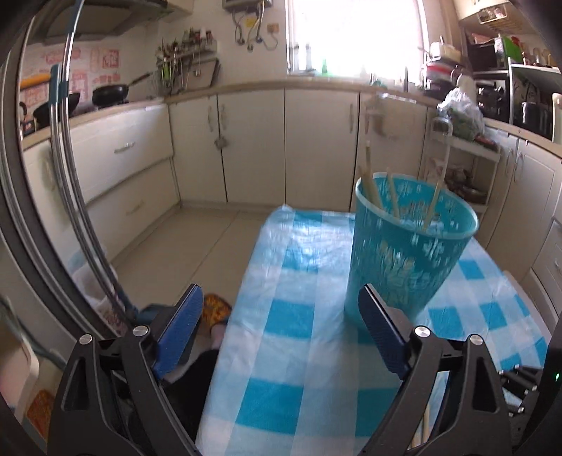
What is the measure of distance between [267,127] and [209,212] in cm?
67.2

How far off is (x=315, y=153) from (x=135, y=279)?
1106 mm

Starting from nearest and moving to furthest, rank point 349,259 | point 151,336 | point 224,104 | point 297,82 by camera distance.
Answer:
point 151,336 → point 349,259 → point 297,82 → point 224,104

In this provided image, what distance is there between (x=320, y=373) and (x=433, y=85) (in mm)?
1745

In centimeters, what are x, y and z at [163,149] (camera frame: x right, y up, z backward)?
(-69.2, 47.2, -109.8)

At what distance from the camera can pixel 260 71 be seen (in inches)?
50.97

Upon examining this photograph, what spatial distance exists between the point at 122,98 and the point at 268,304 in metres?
1.421

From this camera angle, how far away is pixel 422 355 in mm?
53

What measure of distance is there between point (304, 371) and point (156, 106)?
1326mm

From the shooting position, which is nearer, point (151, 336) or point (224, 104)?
point (151, 336)

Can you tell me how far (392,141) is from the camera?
0.911 meters

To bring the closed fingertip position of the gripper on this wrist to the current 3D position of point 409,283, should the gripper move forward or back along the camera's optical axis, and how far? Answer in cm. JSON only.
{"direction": "forward", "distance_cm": 2.4}

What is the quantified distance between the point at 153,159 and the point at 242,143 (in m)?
0.525

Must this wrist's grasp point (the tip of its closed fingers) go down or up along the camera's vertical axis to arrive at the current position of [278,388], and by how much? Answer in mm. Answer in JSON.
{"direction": "down", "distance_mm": 123}

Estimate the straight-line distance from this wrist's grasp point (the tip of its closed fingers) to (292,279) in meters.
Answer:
0.177

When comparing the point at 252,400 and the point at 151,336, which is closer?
the point at 151,336

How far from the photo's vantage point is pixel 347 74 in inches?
48.15

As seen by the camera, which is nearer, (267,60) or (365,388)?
(365,388)

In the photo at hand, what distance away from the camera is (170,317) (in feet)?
0.258

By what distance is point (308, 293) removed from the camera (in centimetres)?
27.9

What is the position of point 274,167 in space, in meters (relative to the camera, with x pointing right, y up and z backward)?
(-0.025, 0.332, -1.143)

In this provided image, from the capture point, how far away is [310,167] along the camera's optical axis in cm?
110.2

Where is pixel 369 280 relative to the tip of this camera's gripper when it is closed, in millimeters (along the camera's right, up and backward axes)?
(84, -15, -55)

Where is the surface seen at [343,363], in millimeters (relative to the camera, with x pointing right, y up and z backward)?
(68, -145, -191)

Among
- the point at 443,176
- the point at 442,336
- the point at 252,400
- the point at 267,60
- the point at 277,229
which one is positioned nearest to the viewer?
the point at 252,400

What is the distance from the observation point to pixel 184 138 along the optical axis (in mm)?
1134

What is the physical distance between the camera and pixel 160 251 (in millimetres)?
1036
